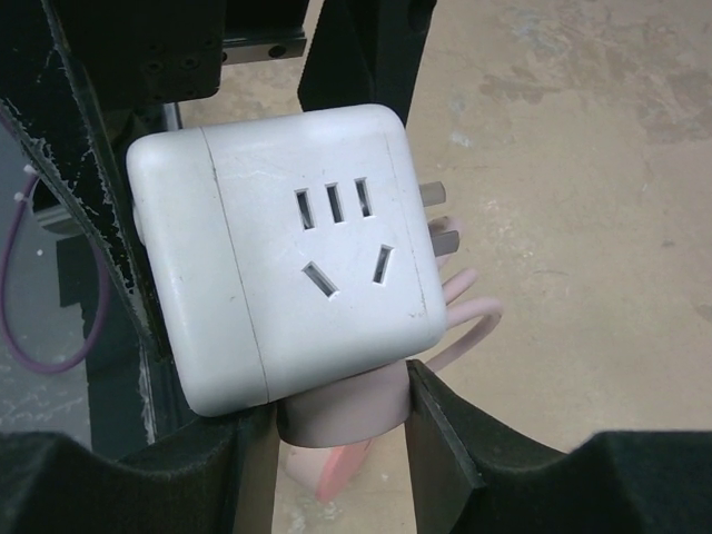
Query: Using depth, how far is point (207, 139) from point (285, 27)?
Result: 0.079 m
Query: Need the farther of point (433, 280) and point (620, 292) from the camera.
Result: Point (620, 292)
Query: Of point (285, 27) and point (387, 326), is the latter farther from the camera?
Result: No
